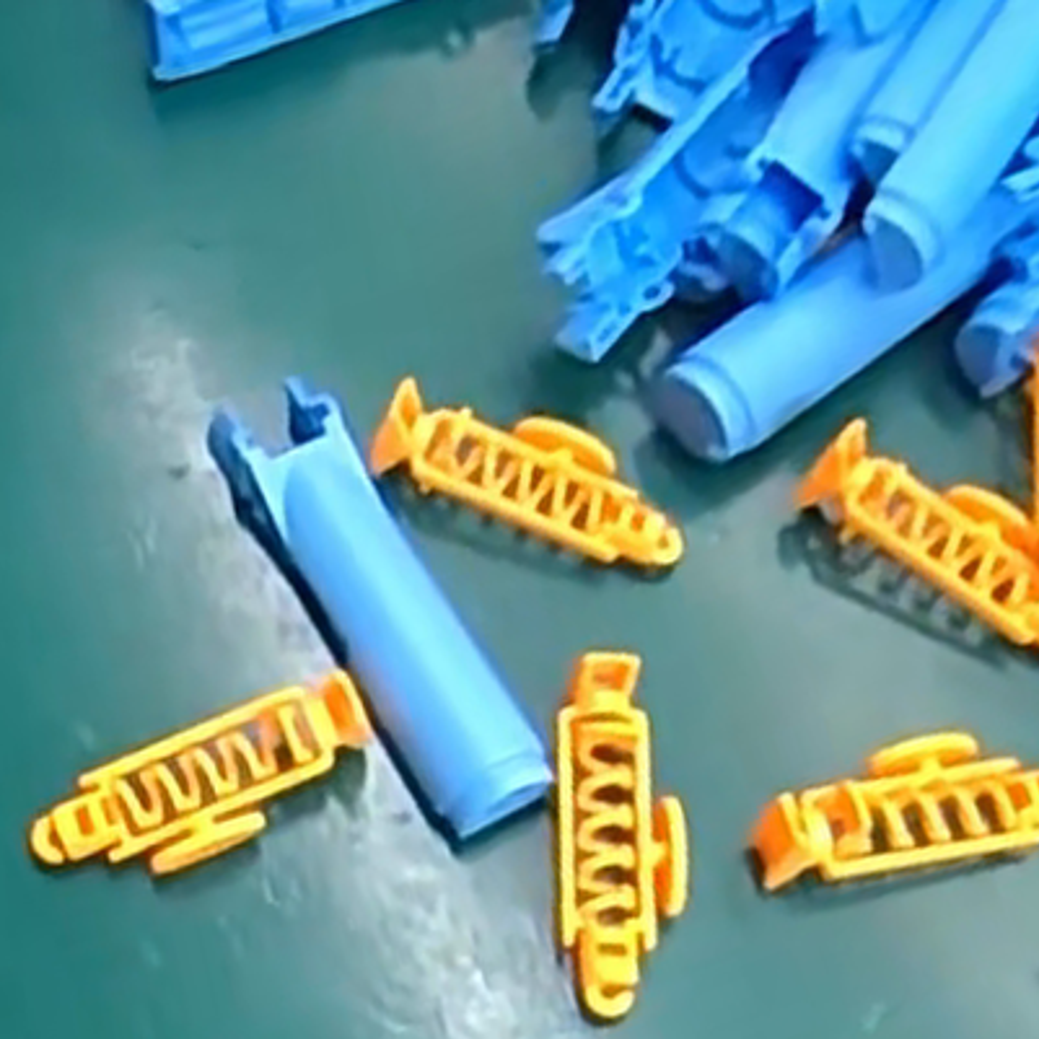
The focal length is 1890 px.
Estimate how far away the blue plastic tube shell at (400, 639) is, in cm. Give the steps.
Edges: (226, 410), (482, 833)
Actual span ~ 7.3 cm
Span in pixels = sqrt((482 - 226)**2 + (833 - 410)**2) = 494 px
Depth = focal length * actual span / span in pixels = 1890 * 7.3 / 494 = 27.9 cm
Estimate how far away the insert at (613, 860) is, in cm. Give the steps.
Edges: (622, 651), (620, 1020)
Actual span ~ 5.1 cm
Span in pixels = sqrt((622 - 620)**2 + (1020 - 651)**2) = 369 px
Depth = focal length * actual span / span in pixels = 1890 * 5.1 / 369 = 26.1 cm
